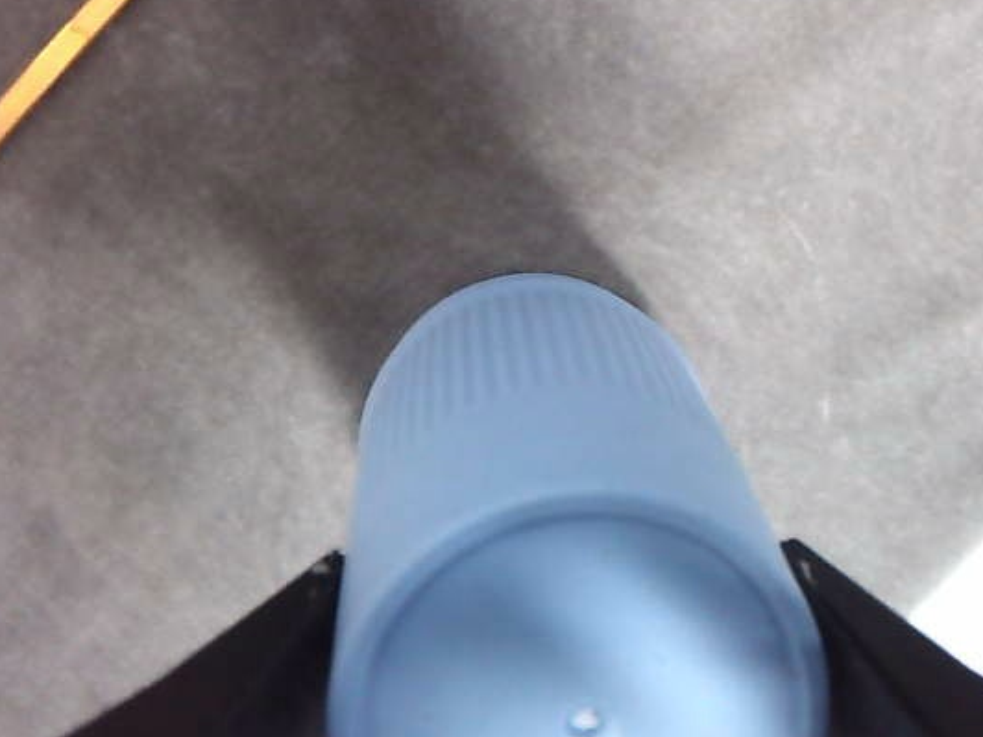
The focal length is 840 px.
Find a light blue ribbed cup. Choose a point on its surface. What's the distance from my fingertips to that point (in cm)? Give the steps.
Where the fingertips would meet: at (573, 573), depth ≈ 12.3 cm
Light blue ribbed cup: at (575, 634), depth ≈ 9.2 cm
Forward = object depth - fingertip depth = 9.2 - 12.3 = -3.1 cm
Right of the fingertips ≈ 0.0 cm
Down from the fingertips ≈ -0.1 cm
Distance = sqrt(forward^2 + right^2 + down^2) = sqrt((-3.1)^2 + 0.0^2 + (-0.1)^2) = 3.1 cm
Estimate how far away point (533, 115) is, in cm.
20.6
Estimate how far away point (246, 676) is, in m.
0.088
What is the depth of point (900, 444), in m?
0.234
